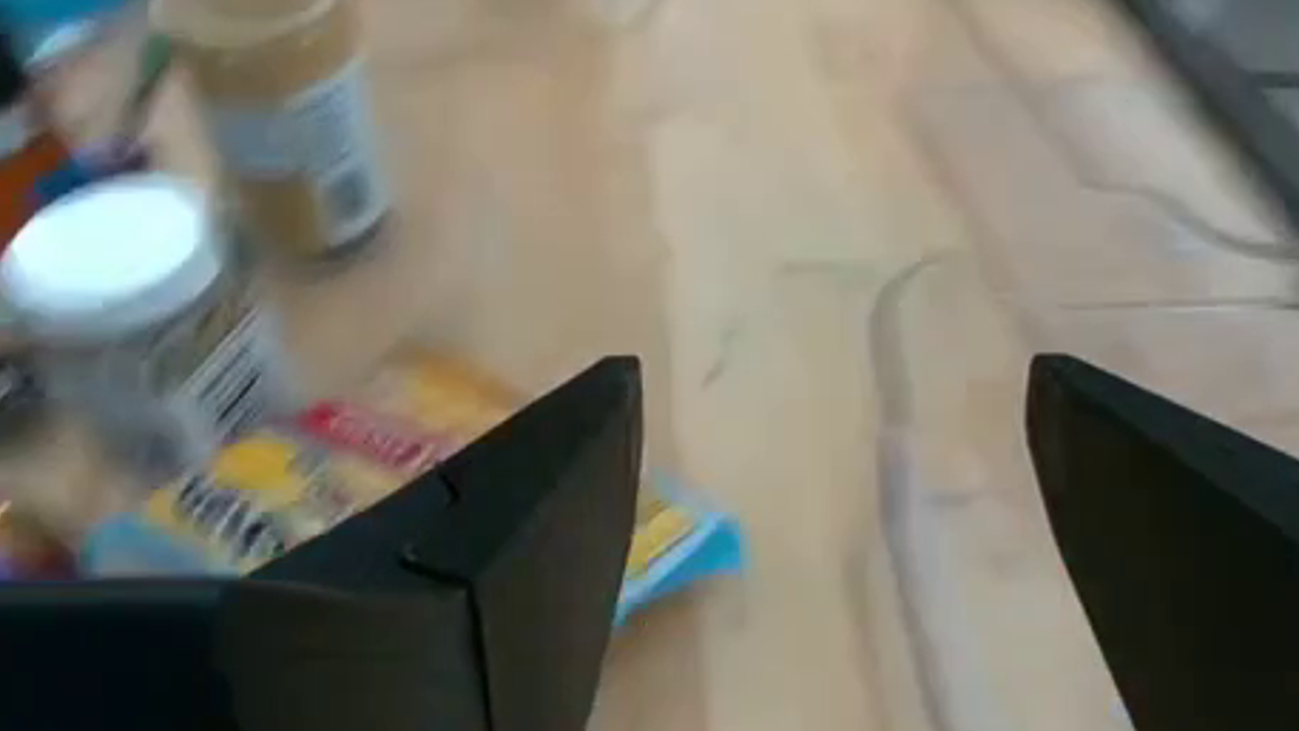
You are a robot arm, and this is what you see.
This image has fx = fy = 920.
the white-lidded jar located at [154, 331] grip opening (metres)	0.053
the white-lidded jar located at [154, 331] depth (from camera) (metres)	0.227
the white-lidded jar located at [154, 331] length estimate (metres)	0.078
